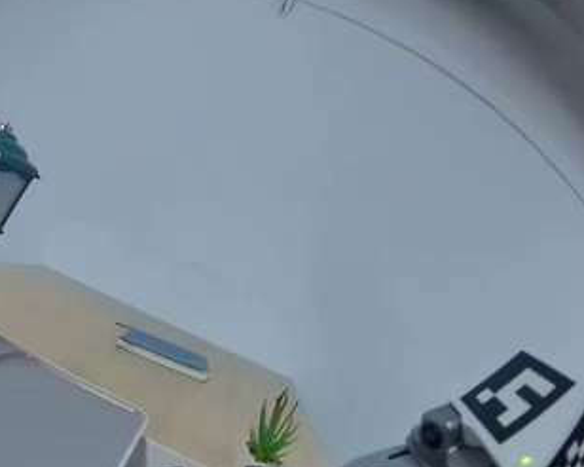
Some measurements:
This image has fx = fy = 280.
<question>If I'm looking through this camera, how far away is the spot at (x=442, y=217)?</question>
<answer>110cm</answer>
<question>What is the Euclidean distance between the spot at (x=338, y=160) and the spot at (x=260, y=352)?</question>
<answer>70cm</answer>
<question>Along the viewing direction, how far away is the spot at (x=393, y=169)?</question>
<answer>108cm</answer>
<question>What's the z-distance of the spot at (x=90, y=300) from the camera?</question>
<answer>66cm</answer>
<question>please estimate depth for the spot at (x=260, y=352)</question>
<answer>89cm</answer>
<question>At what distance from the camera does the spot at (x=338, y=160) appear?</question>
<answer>104cm</answer>
